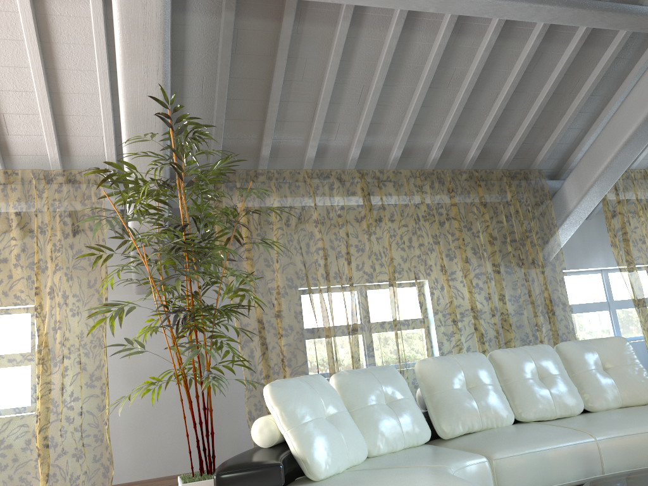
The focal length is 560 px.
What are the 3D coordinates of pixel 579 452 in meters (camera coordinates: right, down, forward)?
(1.17, 0.96, 2.57)

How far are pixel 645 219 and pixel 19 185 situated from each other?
12754mm

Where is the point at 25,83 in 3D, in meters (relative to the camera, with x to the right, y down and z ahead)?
(-2.14, -1.14, 4.02)

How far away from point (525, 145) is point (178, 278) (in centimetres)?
409

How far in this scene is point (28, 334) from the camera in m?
10.9

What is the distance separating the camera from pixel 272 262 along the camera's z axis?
10917 mm

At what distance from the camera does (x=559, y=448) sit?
2553 millimetres

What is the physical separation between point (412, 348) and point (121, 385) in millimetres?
6115

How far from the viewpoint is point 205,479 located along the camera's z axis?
10.4ft

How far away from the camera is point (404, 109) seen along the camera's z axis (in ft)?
16.4

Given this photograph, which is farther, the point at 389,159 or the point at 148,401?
the point at 389,159

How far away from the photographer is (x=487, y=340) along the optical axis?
1019 cm

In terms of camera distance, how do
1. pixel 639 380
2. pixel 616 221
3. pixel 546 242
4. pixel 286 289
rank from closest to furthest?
pixel 639 380, pixel 286 289, pixel 546 242, pixel 616 221

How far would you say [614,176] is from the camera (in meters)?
5.56

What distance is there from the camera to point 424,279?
10185 millimetres

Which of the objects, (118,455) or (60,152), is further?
(118,455)

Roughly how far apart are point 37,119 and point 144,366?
2320 millimetres

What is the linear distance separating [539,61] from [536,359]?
2.92 meters

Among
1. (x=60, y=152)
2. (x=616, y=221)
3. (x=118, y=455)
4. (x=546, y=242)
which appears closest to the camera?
(x=60, y=152)

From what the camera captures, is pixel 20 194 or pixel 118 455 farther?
pixel 20 194

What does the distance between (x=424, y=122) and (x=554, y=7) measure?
1419mm

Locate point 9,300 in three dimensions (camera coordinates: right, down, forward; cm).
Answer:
(-618, 113, 1104)

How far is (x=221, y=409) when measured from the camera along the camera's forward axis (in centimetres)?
527
